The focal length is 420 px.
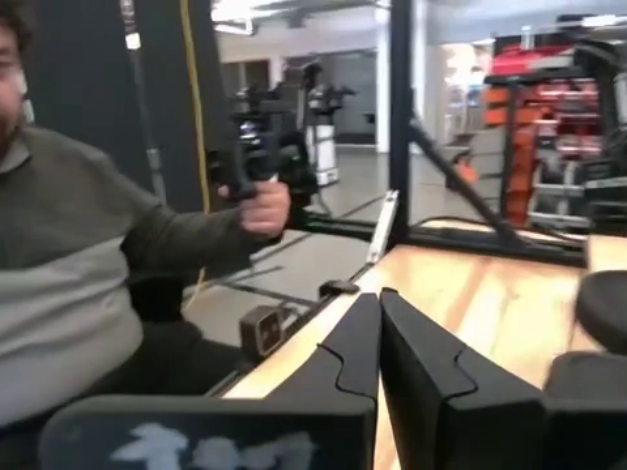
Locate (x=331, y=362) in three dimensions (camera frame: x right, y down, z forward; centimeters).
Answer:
(0.3, 2.0, 6.7)

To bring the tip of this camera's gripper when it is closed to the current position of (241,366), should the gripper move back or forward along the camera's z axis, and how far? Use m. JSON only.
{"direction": "forward", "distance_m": 0.362}

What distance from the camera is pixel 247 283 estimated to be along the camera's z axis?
99.88 inches

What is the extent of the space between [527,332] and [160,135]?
6.857ft

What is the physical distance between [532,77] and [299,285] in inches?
65.25

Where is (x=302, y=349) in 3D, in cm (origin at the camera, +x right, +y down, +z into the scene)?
(-1.2, 13.3, 49.3)

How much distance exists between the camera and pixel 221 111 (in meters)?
2.410

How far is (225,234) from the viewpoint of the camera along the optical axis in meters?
0.787

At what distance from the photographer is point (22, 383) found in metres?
0.589

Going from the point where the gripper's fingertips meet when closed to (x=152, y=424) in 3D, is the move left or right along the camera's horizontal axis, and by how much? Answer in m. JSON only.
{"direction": "left", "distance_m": 0.030}

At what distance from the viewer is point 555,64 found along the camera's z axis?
196.3 centimetres

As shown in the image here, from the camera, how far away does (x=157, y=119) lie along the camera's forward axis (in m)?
2.176

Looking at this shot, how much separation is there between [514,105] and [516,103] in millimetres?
18

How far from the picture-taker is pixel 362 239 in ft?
2.856

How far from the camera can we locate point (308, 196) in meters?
0.918

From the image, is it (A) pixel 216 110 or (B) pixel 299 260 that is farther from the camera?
(B) pixel 299 260

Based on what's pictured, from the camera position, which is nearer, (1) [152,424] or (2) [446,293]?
(1) [152,424]

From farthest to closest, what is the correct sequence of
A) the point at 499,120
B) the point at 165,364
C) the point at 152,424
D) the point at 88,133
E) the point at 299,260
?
the point at 299,260 > the point at 499,120 > the point at 88,133 > the point at 165,364 > the point at 152,424

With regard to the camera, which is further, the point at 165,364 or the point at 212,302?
the point at 212,302

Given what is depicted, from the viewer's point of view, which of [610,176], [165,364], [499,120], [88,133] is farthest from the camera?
[499,120]

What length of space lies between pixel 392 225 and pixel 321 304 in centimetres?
26.3

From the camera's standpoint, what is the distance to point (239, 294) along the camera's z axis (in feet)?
7.878

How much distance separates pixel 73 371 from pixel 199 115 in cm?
190.6

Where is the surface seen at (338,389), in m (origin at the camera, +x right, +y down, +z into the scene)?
(0.004, 0.022, 0.059)

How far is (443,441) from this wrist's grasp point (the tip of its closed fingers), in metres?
0.052

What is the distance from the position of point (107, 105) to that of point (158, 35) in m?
0.446

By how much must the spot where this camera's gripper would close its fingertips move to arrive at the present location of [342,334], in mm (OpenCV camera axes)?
(-11, 0, -30)
